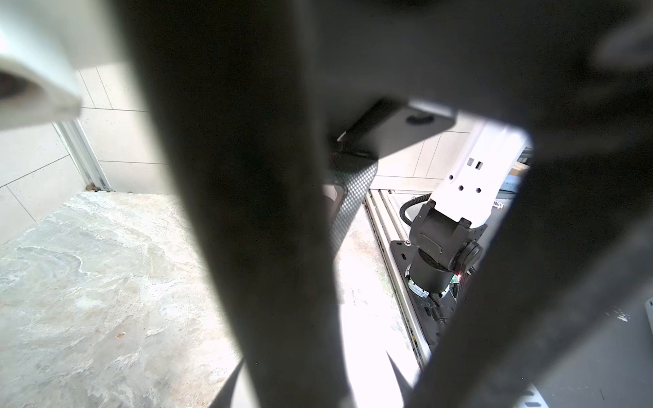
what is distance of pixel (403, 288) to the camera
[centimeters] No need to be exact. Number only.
40
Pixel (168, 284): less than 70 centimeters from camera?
yes
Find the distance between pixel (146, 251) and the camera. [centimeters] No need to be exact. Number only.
43
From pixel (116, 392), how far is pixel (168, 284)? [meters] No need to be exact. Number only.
0.15
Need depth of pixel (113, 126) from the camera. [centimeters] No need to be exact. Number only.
55
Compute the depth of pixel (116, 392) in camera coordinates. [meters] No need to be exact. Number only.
0.26
